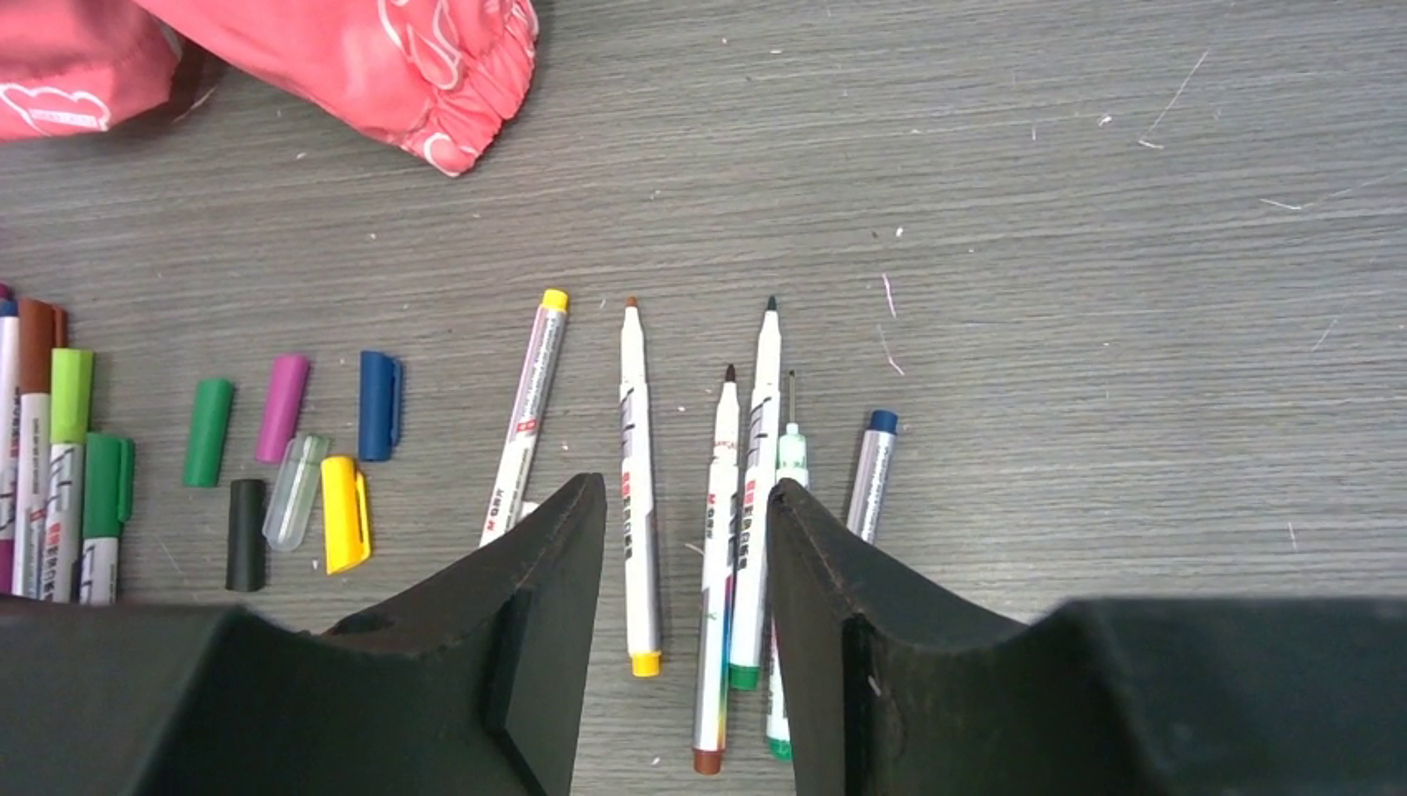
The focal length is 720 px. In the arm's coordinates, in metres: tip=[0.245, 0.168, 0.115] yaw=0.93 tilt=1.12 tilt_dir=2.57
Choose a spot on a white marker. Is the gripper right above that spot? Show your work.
White marker: at (749, 592)
Spot straight below the gripper: (726, 526)
Error right in the picture ≈ 0.007 m
Error up in the picture ≈ -0.021 m
Picture right, in the arm's axes = (cos(yaw), sin(yaw)) = (cos(0.93), sin(0.93)) = (0.598, 0.802)
Picture up, in the arm's axes = (-sin(yaw), cos(yaw)) = (-0.802, 0.598)
Move = error right × picture right + error up × picture up = 0.007 × (0.598, 0.802) + (-0.021) × (-0.802, 0.598) = (0.021, -0.007) m
Target = tip + move = (0.245, 0.168) + (0.021, -0.007) = (0.266, 0.161) m
Distance to move = √(0.021² + (-0.007)²) = 0.022 m
Lined up (within 0.02 m)? 0.022 ≥ 0.02, so no
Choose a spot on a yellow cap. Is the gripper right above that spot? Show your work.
Yellow cap: at (642, 662)
Spot straight below the gripper: (726, 526)
Error right in the picture ≈ -0.029 m
Error up in the picture ≈ -0.044 m
Picture right, in the arm's axes = (cos(yaw), sin(yaw)) = (cos(0.93), sin(0.93)) = (0.598, 0.802)
Picture up, in the arm's axes = (-sin(yaw), cos(yaw)) = (-0.802, 0.598)
Move = error right × picture right + error up × picture up = -0.029 × (0.598, 0.802) + (-0.044) × (-0.802, 0.598) = (0.018, -0.050) m
Target = tip + move = (0.245, 0.168) + (0.018, -0.050) = (0.263, 0.118) m
Distance to move = √(0.018² + (-0.050)²) = 0.053 m
Lined up (within 0.02 m)? 0.053 ≥ 0.02, so no
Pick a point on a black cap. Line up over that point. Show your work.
Black cap: at (246, 490)
Spot straight below the gripper: (726, 526)
Error right in the picture ≈ -0.179 m
Error up in the picture ≈ 0.015 m
Picture right, in the arm's axes = (cos(yaw), sin(yaw)) = (cos(0.93), sin(0.93)) = (0.598, 0.802)
Picture up, in the arm's axes = (-sin(yaw), cos(yaw)) = (-0.802, 0.598)
Move = error right × picture right + error up × picture up = -0.179 × (0.598, 0.802) + 0.015 × (-0.802, 0.598) = (-0.119, -0.135) m
Target = tip + move = (0.245, 0.168) + (-0.119, -0.135) = (0.126, 0.033) m
Distance to move = √((-0.119)² + (-0.135)²) = 0.180 m
Lined up before moving (within 0.02 m)? 0.180 ≥ 0.02, so no
